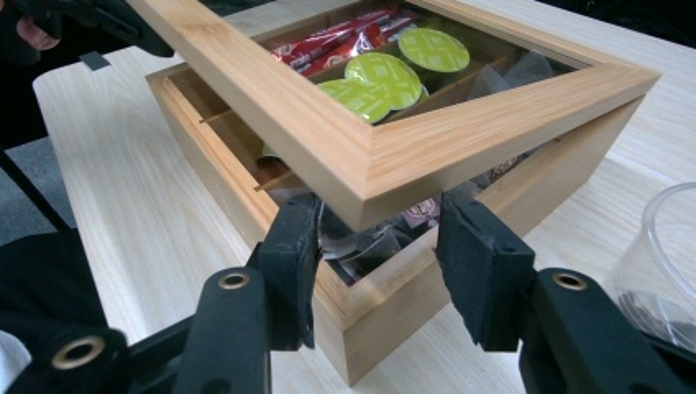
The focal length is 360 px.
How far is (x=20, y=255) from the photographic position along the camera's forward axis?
0.285m

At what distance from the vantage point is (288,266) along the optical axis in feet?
0.235

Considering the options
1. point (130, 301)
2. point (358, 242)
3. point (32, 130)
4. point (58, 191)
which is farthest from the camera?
point (58, 191)

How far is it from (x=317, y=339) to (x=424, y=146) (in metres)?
0.129

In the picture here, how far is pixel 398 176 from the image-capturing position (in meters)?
0.088

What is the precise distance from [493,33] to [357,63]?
0.109m

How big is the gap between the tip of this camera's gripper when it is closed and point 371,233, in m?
0.064

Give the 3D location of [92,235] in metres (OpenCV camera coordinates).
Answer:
(-0.178, 0.026, 0.247)

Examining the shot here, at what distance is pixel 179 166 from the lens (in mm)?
291

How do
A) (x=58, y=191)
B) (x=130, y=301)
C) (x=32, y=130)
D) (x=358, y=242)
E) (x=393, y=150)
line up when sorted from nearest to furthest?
1. (x=393, y=150)
2. (x=358, y=242)
3. (x=130, y=301)
4. (x=32, y=130)
5. (x=58, y=191)

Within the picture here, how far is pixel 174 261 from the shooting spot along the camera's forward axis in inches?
9.11

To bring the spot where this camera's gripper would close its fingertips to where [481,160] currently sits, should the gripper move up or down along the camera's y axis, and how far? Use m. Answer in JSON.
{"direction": "up", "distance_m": 0.020}

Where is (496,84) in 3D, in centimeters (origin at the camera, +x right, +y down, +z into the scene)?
(8.8, -6.7, 20.9)

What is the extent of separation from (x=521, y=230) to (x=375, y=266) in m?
0.101

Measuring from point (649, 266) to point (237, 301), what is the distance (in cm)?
14.4

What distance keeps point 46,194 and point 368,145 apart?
1.415m

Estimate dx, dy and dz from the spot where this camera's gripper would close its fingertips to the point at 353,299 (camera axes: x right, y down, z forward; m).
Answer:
(-0.006, 0.029, 0.017)

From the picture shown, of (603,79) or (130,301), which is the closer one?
(603,79)

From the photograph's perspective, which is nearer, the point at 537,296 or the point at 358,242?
the point at 537,296

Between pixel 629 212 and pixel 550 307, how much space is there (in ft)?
0.807

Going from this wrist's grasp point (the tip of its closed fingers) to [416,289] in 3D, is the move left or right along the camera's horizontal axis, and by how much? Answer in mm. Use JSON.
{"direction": "right", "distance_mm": 20}

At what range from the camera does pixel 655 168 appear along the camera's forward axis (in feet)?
0.894

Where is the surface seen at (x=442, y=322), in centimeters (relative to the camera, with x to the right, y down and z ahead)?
(5.4, 7.0, 20.0)

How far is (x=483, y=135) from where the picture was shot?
0.114m

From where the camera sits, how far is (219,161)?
18.2cm

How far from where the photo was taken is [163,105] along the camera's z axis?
0.772ft
